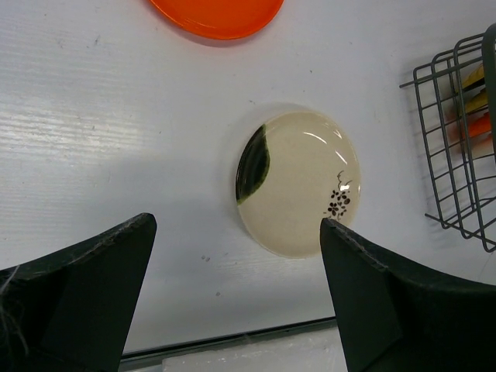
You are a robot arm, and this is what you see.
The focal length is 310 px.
Operator: What is the projected distance from the fingertips to the rack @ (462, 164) along the approach direction (meters)? Just the number.
Robot: 0.215
Operator: distance gripper fingertips→the orange plate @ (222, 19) (meters)? Just the number.
Robot: 0.213
Operator: What lateral offset do the fingertips have to make up to be aligned with the rack (meters)? Just the number. Use signs: + is right.
Robot: 0.304
